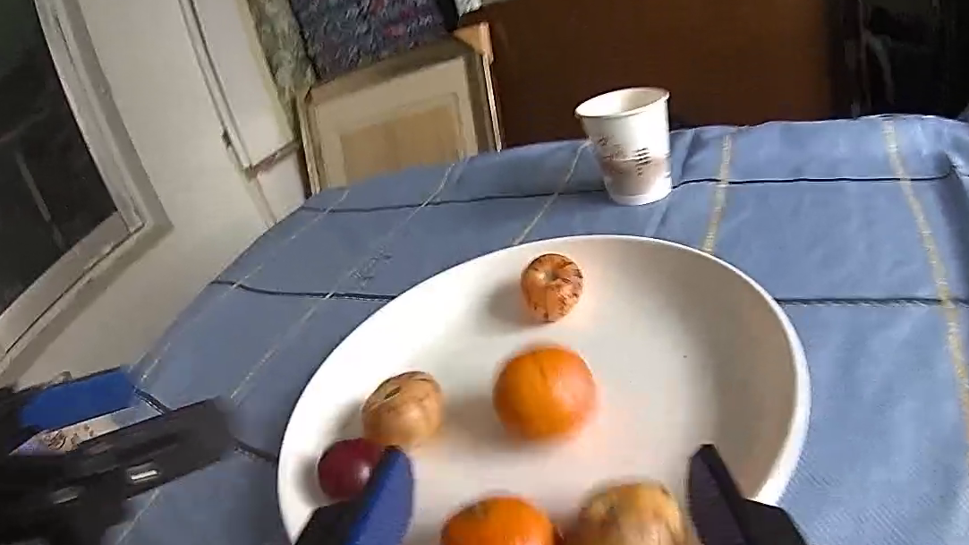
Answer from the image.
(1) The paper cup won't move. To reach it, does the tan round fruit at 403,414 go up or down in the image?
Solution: up
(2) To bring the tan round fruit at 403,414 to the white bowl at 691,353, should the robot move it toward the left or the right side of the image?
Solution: right
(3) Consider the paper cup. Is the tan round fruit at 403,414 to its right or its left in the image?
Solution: left
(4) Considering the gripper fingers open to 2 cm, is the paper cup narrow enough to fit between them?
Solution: no
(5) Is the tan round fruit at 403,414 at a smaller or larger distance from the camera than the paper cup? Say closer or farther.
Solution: closer
